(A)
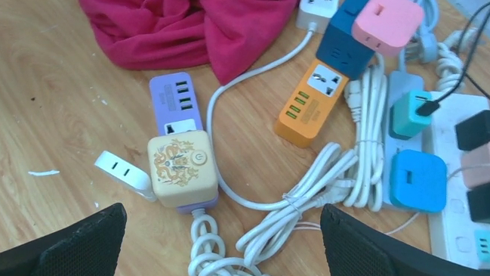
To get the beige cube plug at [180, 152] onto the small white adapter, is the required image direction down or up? Up
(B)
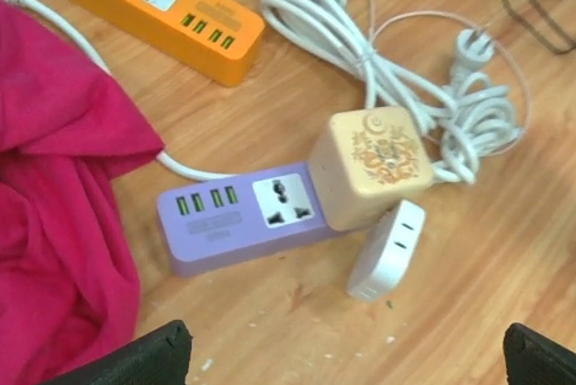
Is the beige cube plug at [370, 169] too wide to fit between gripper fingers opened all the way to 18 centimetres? No
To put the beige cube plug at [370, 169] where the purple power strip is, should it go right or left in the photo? Left
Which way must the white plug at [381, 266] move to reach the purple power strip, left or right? Left
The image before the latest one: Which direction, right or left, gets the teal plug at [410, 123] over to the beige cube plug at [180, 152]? Left
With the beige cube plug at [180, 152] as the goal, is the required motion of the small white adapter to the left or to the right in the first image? Left
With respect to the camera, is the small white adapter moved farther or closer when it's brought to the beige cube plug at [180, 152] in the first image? Closer
